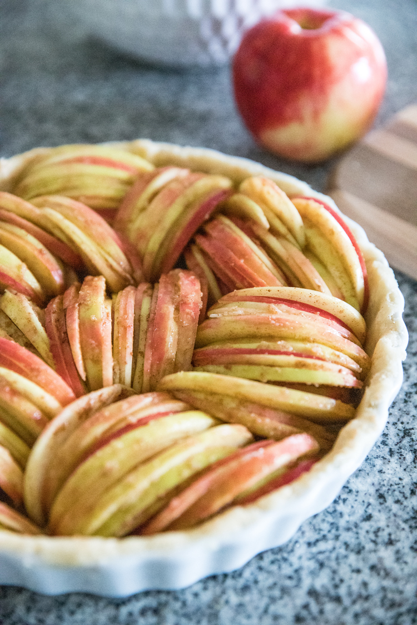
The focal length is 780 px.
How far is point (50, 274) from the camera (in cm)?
32.3
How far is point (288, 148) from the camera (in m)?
0.43
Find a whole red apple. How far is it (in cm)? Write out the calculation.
Pixel: (309, 81)
Edge pixels: (255, 138), (366, 24)
Apparent size = √((366 − 255)² + (138 − 24)²) = 159 px
Physical size ≈ 8.4 cm
Depth = focal length × physical size / apparent size = 780 × 8.4 / 159 = 41.2 cm
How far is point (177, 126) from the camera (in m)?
0.48
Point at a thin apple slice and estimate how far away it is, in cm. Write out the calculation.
Pixel: (261, 394)
Edge pixels: (165, 376), (355, 413)
Apparent size = √((355 − 165)² + (413 − 376)²) = 194 px
Physical size ≈ 6.8 cm
Depth = focal length × physical size / apparent size = 780 × 6.8 / 194 = 27.3 cm
